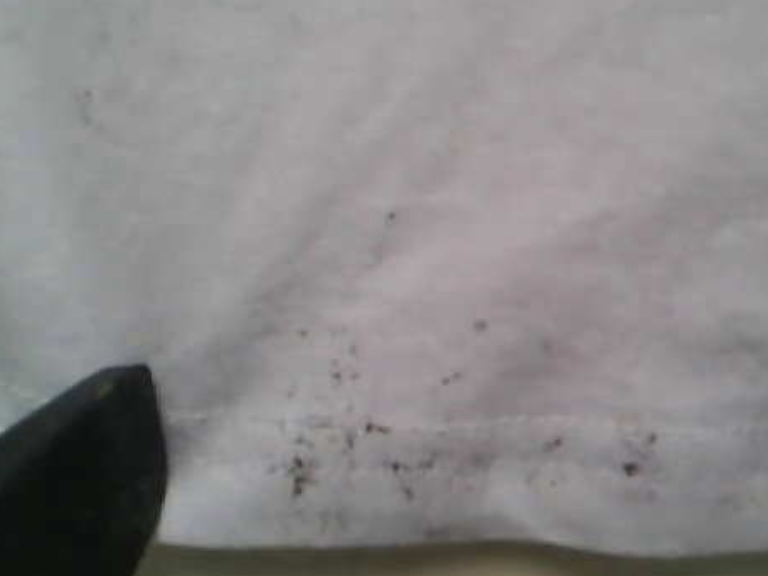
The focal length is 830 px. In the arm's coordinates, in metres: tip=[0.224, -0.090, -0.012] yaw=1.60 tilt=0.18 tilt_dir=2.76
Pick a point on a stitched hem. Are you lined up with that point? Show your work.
Stitched hem: at (492, 482)
Spot straight below the gripper: (484, 419)
Offset right in the image ≈ 0.002 m
Offset up in the image ≈ -0.008 m
Image right, in the arm's axes = (cos(yaw), sin(yaw)) = (cos(1.60), sin(1.60)) = (-0.029, 1.000)
Image up, in the arm's axes = (-sin(yaw), cos(yaw)) = (-1.000, -0.029)
Move = offset right * image right + offset up * image up = 0.002 * (-0.029, 1.000) + (-0.008) * (-1.000, -0.029) = (0.008, 0.002) m
Target = tip + move = (0.224, -0.090) + (0.008, 0.002) = (0.232, -0.088) m
Distance to move = sqrt(0.008^2 + 0.002^2) = 0.008 m
Lined up (within 0.02 m)? 0.008 < 0.02, so yes
